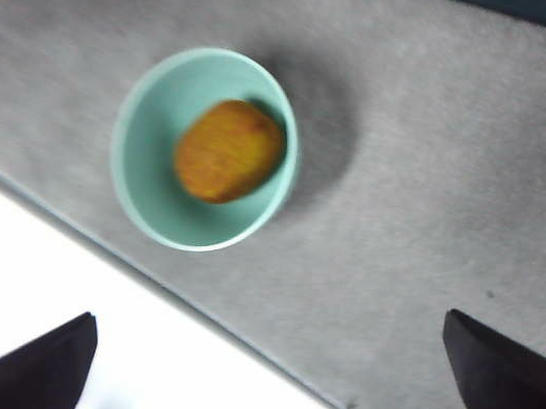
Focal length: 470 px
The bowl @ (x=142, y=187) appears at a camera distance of 0.30 m.
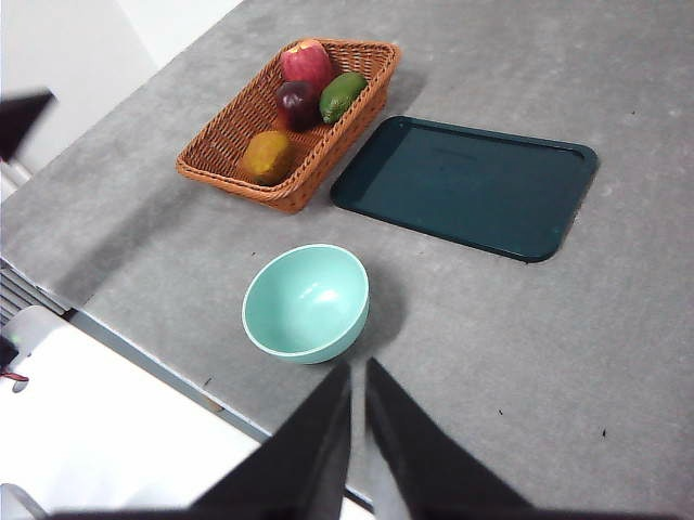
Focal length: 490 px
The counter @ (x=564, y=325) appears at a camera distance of 0.42 m.
